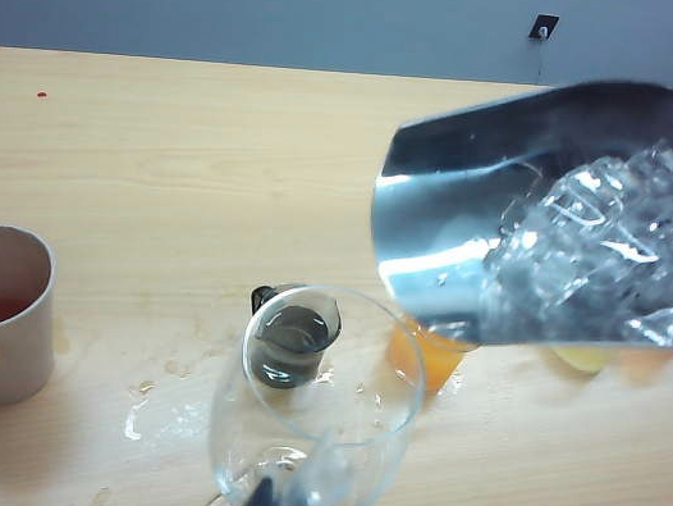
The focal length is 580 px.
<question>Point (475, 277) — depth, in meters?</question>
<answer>It's 0.179 m away.</answer>
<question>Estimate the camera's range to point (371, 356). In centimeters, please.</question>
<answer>About 45.5 cm.</answer>
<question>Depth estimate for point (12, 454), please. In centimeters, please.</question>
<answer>Its depth is about 34.2 cm.</answer>
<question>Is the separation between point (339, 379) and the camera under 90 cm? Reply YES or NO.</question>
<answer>YES</answer>
